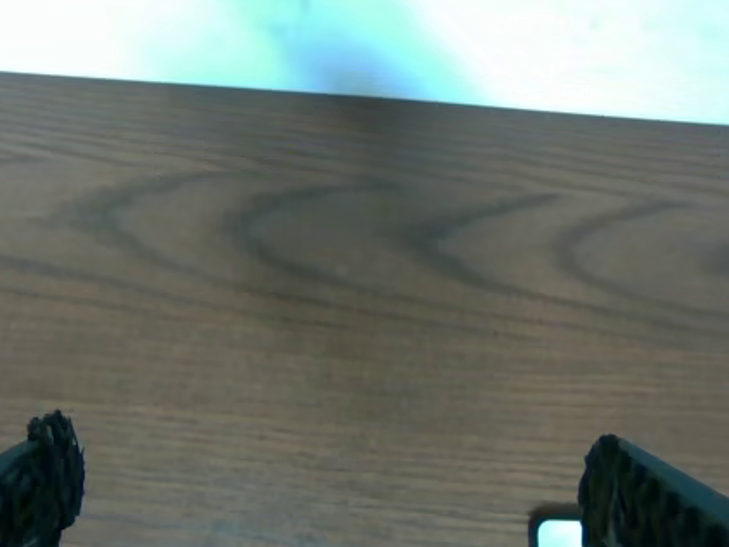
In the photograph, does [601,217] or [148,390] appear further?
[601,217]

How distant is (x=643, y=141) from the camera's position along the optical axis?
15.67 inches

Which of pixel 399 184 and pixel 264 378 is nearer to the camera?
pixel 264 378

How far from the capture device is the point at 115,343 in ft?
1.011

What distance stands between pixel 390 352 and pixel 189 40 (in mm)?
233

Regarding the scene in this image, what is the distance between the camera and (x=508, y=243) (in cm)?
35.8

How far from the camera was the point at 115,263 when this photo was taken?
1.062 ft

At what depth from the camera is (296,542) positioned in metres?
0.285

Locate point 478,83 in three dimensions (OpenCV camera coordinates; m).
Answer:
(0.075, -0.125, 0.376)

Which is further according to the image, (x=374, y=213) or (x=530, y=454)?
(x=374, y=213)

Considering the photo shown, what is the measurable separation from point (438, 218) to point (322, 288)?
0.285 feet

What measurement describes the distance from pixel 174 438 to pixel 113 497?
0.041 metres

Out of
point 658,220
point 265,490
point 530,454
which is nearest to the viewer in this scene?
point 265,490

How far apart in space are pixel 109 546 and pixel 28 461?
0.763 feet

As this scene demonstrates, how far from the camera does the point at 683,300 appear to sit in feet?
1.179

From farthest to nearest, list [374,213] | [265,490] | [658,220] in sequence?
[658,220], [374,213], [265,490]

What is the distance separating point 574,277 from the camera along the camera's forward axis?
0.356 metres

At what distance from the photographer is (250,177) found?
0.353 meters

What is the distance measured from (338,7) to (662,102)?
0.751 ft

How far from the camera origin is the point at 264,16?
34.2 cm

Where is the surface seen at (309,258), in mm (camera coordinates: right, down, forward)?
(-34, -9, 339)

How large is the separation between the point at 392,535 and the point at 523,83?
28.9 cm

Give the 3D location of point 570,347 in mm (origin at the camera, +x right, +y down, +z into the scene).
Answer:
(121, 43, 340)
